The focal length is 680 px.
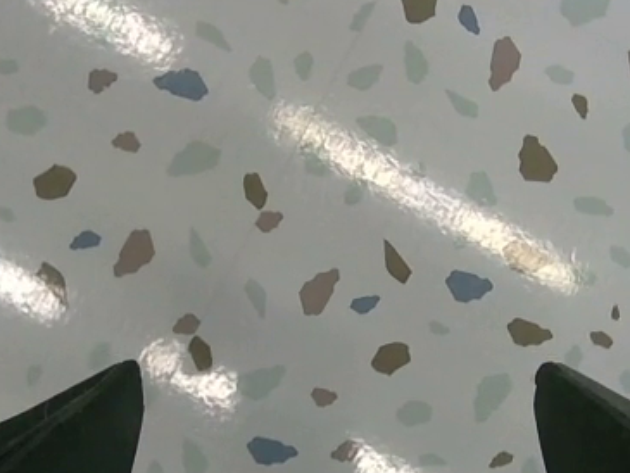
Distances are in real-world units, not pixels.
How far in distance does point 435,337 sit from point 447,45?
11.4cm

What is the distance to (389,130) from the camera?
0.880ft

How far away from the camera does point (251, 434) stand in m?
0.266

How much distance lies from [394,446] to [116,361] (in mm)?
115

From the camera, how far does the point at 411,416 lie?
269 millimetres

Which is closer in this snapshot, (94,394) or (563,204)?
(94,394)

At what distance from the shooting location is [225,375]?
0.870 ft

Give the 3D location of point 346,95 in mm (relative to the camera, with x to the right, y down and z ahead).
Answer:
(12, -54, 267)

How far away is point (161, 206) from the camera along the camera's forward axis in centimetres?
26.4

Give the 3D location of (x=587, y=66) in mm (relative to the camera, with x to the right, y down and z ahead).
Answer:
(109, -68, 272)

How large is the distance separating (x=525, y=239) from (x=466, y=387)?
0.064 meters

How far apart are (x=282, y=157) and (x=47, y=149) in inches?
3.46

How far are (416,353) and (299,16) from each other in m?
0.138

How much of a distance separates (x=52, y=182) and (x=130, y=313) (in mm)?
57

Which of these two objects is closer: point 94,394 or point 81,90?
point 94,394

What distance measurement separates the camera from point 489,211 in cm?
27.0

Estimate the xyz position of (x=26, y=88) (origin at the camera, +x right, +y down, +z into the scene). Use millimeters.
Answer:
(-107, -54, 261)

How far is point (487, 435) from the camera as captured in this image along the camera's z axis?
0.887ft

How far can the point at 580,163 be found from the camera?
0.272 m

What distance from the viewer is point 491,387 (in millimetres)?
271
